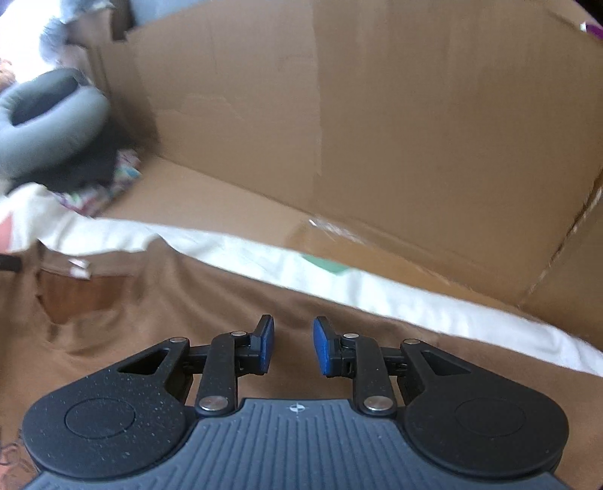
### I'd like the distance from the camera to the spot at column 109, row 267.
about 20 cm

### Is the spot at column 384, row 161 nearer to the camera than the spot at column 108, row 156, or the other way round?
the spot at column 384, row 161

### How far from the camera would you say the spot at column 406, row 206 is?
about 20 cm

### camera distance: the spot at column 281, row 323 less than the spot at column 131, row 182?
yes

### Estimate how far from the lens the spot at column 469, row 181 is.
about 16 cm

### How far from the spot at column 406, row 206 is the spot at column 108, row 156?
about 40 cm

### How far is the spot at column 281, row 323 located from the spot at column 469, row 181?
about 15 cm

